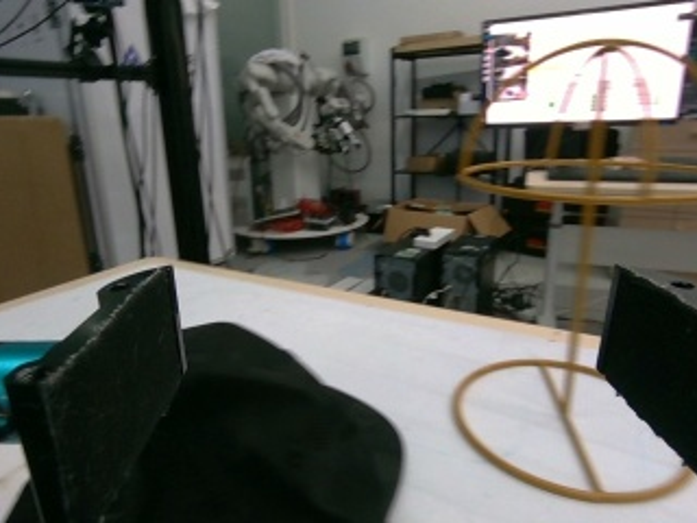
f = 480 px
**Question:** I need to know: is pixel 604,417 over 0.2 m from the camera?
1) Yes
2) No
**Answer:** 1)

**Question:** I need to know: is pixel 249,157 over 5 m from the camera?
1) No
2) Yes
**Answer:** 1)

**Question:** I need to know: is pixel 49,199 over 0.8 m from the camera?
1) Yes
2) No
**Answer:** 1)

**Question:** I need to know: is pixel 682,227 over 3 m from the camera?
1) Yes
2) No
**Answer:** 2)

**Question:** I need to know: is pixel 680,83 over 0.7 m from the camera?
1) Yes
2) No
**Answer:** 1)

**Question:** I need to know: is pixel 319,312 over 0.3 m from the camera?
1) No
2) Yes
**Answer:** 2)

**Question:** what is distance of pixel 234,199 to the camera
1) 5.3 m
2) 3.1 m
3) 1.8 m
4) 1.1 m
**Answer:** 2)

**Question:** Find the real distance, not the image one, between pixel 680,83 and pixel 234,199.
1) 8.3 m
2) 2.4 m
3) 4.5 m
4) 15.3 m
**Answer:** 2)

